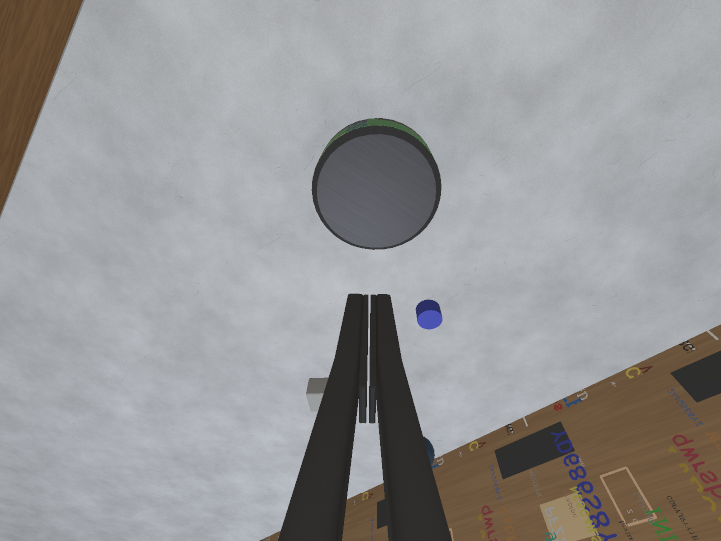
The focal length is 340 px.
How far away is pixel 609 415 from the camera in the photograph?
2.025 feet

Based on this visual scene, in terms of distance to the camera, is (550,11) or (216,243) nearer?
(550,11)

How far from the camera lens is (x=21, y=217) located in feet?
0.93

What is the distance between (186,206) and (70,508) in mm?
650

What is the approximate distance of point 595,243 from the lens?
275 millimetres

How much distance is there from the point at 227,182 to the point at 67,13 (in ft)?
3.48

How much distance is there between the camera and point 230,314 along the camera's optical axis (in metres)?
0.33

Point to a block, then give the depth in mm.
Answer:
(315,392), 359 mm

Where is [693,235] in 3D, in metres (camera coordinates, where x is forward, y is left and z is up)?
(0.268, -0.259, 0.027)

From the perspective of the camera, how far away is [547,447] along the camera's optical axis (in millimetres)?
661

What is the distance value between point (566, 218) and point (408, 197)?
0.438 ft

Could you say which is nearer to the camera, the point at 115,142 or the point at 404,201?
the point at 404,201

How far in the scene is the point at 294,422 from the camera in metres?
0.42

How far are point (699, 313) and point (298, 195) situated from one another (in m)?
0.36

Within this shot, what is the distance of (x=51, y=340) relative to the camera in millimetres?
362

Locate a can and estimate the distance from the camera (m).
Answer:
(377, 184), 0.221 m

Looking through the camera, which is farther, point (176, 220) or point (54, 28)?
point (54, 28)

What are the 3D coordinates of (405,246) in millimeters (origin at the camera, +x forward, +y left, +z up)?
(284, -37, 19)

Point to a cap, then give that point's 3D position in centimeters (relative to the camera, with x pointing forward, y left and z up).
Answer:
(428, 314), at (30.1, -5.9, -3.8)

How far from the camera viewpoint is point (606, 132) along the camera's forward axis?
0.23 meters
